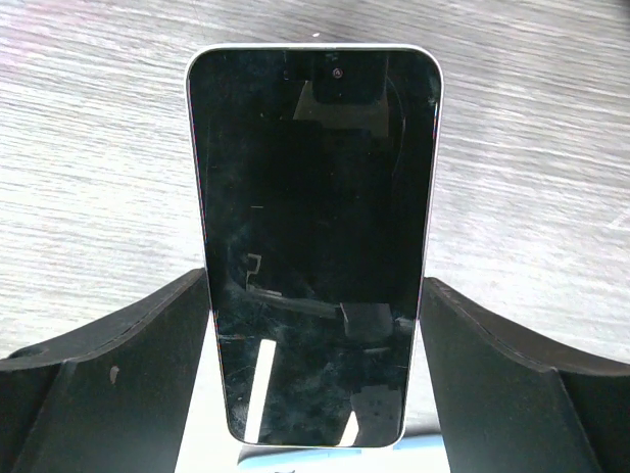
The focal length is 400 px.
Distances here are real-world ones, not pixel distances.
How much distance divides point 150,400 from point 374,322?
0.249 feet

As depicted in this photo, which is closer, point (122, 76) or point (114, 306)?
point (122, 76)

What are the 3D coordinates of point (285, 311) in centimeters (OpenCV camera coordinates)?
(-1.0, 2.6, 14.1)

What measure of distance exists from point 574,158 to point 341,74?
6.24 inches

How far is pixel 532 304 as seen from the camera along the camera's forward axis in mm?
233

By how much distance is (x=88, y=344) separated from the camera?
80mm

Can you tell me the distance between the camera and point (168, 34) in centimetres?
18.4

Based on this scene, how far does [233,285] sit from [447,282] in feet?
0.451

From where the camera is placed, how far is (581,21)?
0.601ft

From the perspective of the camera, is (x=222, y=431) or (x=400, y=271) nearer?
(x=400, y=271)

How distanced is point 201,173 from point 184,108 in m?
0.088

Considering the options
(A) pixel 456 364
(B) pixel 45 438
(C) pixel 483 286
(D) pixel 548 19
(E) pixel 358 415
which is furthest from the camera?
(C) pixel 483 286

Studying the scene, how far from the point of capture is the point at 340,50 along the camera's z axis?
109 millimetres

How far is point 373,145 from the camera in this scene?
0.118 m

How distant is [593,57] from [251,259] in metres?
0.189

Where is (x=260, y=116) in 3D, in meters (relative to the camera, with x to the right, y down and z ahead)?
(-0.016, -0.035, 0.117)

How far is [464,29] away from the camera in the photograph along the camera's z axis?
184mm

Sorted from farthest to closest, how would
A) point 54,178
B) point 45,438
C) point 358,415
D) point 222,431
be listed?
point 222,431 > point 54,178 > point 358,415 > point 45,438

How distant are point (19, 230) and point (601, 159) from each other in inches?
12.25

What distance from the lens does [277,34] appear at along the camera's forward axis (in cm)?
18.5

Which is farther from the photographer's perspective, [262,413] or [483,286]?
[483,286]

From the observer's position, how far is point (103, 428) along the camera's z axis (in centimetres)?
7.7

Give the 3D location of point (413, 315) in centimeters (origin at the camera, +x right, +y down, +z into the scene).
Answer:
(3.5, 2.8, 14.0)
